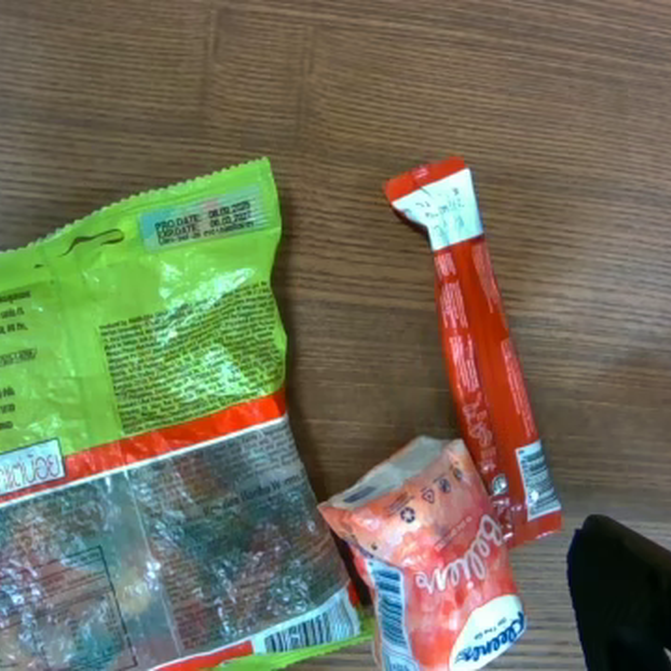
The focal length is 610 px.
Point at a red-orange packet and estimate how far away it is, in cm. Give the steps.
Location: (429, 192)
Edges: (422, 166), (540, 536)
Size in the image = sqrt((540 - 422)**2 + (536 - 166)**2) = 388 px
Real size ~ 15.2 cm
Distance from the camera = focal length * real size / size in the image = 610 * 15.2 / 388 = 23.9 cm
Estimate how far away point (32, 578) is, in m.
0.181
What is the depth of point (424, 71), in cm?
23.6
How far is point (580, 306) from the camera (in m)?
0.247
